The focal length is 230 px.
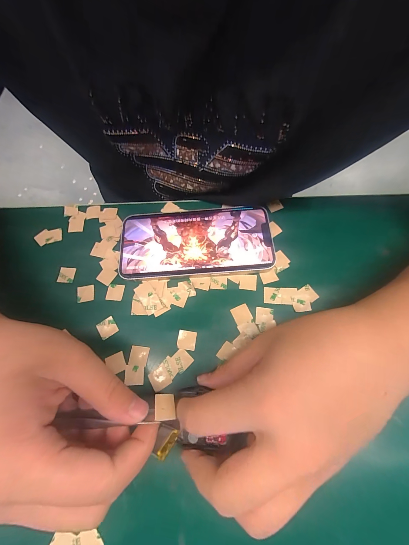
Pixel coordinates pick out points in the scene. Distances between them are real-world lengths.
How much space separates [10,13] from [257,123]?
17.9cm

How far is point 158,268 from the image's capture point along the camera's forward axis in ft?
0.69

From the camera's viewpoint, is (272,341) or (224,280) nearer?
(272,341)

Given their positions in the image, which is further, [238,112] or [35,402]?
[238,112]

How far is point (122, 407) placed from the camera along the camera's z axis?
13.5cm

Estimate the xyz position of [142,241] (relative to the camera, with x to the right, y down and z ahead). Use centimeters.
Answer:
(-6.0, -3.0, 22.2)

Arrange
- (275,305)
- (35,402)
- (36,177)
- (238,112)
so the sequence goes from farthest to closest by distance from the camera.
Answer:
(36,177), (275,305), (238,112), (35,402)

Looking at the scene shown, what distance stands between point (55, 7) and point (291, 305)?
26.6 cm

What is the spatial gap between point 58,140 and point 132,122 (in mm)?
1603

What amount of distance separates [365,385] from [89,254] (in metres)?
0.24

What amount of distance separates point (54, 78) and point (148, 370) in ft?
0.79

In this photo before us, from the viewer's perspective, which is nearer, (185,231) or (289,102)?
(289,102)

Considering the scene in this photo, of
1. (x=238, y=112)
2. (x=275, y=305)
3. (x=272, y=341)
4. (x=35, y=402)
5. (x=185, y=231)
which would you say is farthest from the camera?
(x=185, y=231)

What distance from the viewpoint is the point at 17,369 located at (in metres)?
0.12

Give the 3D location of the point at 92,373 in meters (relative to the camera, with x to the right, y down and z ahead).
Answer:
(-0.066, 0.059, 0.134)

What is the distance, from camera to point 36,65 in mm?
174

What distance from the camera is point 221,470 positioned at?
12.1 centimetres

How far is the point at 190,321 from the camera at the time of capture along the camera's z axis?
19.9 centimetres

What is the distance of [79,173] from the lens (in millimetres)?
1230

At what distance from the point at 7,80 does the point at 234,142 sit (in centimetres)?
18.8

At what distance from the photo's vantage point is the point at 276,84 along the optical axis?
14.7 centimetres

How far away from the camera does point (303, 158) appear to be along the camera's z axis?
19.0cm

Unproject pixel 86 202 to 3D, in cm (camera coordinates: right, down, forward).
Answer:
(-60.1, -35.7, 116.4)
